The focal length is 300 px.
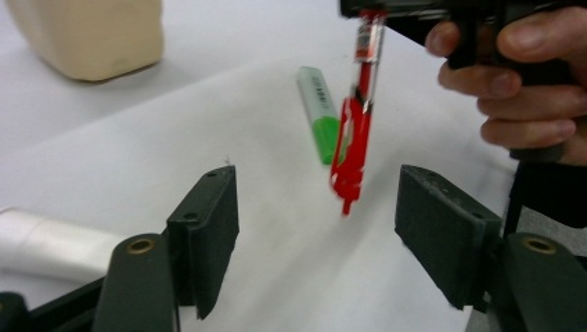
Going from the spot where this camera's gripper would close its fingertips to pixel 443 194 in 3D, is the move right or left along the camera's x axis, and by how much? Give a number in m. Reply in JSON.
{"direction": "right", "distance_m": 0.031}

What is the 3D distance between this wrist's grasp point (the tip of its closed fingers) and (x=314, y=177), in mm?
111

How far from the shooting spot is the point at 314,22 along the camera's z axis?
413mm

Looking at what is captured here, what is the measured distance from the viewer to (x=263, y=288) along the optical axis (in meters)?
0.162

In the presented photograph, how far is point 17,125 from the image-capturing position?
0.627ft

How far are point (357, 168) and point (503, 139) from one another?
0.095 m

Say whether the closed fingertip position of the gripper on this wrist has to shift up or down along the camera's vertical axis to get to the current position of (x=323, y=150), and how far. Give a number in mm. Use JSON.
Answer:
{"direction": "up", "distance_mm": 20}

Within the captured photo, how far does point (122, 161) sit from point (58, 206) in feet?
0.141

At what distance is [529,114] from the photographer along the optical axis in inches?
6.35

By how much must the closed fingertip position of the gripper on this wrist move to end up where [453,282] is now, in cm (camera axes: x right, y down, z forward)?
(3.0, 2.2, -3.9)

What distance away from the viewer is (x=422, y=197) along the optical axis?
87 mm

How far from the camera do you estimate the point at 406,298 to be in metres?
0.178

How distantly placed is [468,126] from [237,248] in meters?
0.289

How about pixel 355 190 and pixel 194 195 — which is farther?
pixel 355 190

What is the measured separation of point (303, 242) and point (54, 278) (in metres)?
0.128

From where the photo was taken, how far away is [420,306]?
0.580ft

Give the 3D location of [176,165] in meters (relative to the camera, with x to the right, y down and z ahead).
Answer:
(-0.078, -0.001, 0.201)

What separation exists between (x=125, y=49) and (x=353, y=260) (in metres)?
0.224

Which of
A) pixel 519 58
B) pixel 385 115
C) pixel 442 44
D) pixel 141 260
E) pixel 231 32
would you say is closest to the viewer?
pixel 141 260

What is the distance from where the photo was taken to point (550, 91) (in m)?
0.156

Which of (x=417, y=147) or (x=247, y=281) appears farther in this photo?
(x=417, y=147)

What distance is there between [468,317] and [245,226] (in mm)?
145

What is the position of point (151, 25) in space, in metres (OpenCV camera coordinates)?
(-0.109, -0.109, 0.230)

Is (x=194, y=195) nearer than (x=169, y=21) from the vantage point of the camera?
Yes

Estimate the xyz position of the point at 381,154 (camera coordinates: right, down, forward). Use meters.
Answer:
(0.077, -0.010, 0.262)

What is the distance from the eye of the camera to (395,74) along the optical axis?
0.370 meters

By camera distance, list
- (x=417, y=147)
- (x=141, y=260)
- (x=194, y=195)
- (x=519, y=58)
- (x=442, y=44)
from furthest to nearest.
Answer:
(x=417, y=147), (x=442, y=44), (x=519, y=58), (x=194, y=195), (x=141, y=260)
